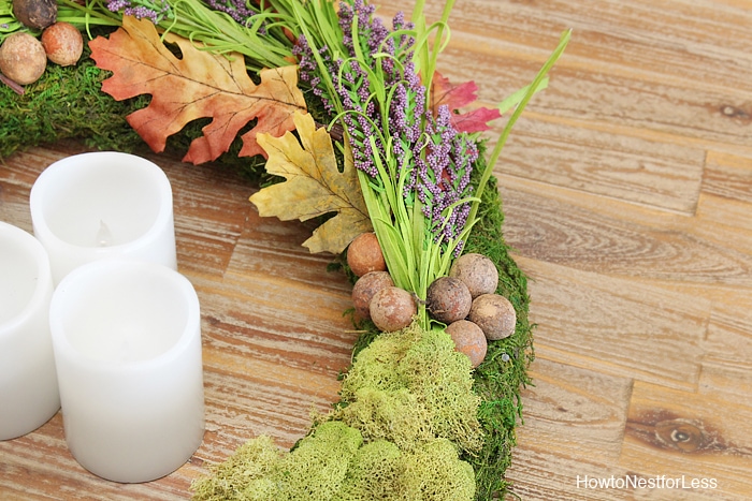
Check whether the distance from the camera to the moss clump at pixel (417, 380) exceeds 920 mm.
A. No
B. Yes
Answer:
A.
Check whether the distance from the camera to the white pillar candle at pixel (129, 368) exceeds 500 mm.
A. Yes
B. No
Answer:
A.
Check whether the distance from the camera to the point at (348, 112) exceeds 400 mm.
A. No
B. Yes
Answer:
B.
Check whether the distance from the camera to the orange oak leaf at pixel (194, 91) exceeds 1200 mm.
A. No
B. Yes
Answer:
A.
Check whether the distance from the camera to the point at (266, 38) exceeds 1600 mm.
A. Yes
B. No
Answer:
B.
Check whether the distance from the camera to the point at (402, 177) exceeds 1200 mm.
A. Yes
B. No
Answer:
B.
